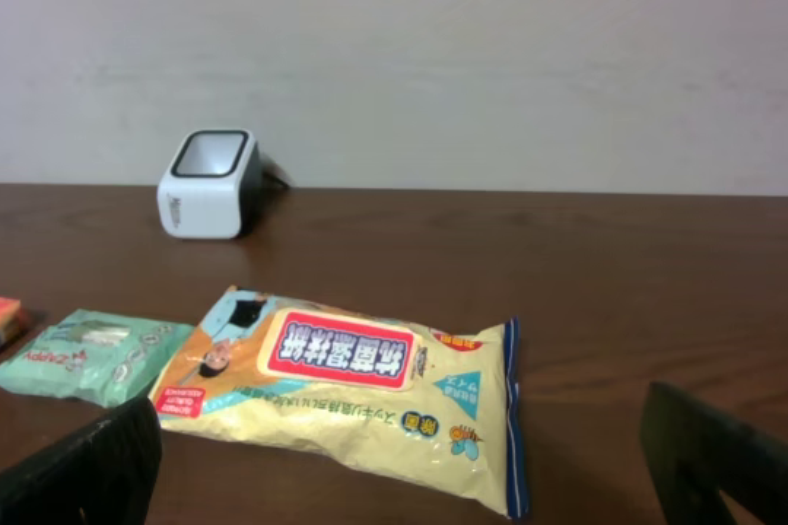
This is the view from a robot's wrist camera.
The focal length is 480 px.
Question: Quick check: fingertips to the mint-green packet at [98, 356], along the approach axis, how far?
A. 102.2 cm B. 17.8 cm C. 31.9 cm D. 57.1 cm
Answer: B.

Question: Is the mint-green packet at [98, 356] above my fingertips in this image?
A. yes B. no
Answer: A.

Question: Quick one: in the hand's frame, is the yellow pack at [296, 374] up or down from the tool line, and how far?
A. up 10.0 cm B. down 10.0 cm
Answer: B.

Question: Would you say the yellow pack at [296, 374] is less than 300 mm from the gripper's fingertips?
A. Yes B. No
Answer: A.

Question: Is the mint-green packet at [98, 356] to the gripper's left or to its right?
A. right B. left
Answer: B.

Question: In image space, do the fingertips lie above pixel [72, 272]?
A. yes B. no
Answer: B.

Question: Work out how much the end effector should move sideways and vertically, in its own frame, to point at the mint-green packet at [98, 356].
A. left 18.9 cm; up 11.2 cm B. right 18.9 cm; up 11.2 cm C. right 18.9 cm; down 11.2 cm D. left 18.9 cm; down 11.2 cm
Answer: D.

